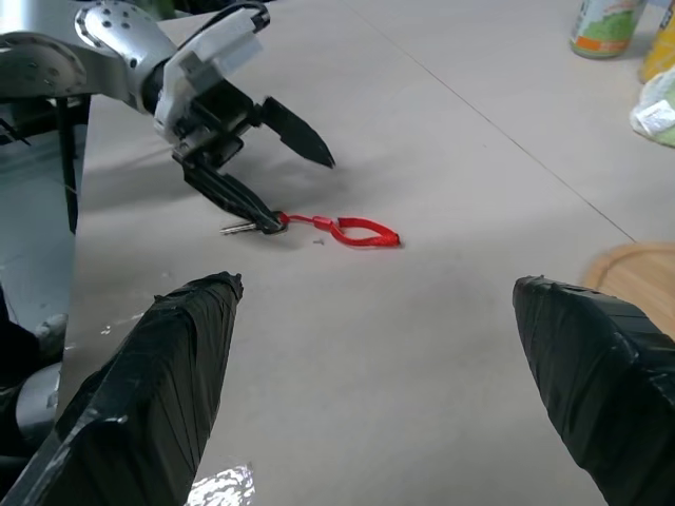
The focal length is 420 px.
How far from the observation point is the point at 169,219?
0.330 metres

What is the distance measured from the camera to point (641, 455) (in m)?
0.060

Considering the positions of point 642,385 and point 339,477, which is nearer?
point 642,385

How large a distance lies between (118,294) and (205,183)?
99 mm

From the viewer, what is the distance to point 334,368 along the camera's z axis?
0.238 metres

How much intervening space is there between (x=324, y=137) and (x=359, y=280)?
0.559ft

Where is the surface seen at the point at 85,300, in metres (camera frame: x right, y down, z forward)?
(-0.172, 0.034, 0.290)

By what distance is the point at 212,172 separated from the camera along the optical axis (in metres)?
0.295

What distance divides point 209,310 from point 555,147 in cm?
37.7

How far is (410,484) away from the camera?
0.191 meters

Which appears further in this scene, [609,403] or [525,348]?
[525,348]

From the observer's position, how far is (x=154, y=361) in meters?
0.062

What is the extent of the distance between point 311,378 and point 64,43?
0.885 ft

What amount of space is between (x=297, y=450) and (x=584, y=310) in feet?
0.577

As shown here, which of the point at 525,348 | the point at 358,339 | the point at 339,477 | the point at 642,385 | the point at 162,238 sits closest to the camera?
the point at 642,385

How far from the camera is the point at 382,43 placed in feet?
1.752

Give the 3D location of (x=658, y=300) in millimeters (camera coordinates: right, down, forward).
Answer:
(192, 28, 237)

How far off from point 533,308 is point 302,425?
0.530 feet

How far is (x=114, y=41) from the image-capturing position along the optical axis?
28.5cm

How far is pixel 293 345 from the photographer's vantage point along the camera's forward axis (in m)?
0.251

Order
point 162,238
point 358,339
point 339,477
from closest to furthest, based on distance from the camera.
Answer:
point 339,477 → point 358,339 → point 162,238

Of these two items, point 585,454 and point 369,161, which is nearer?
point 585,454

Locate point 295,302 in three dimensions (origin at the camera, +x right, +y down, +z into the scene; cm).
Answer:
(-2.2, 3.2, 27.1)
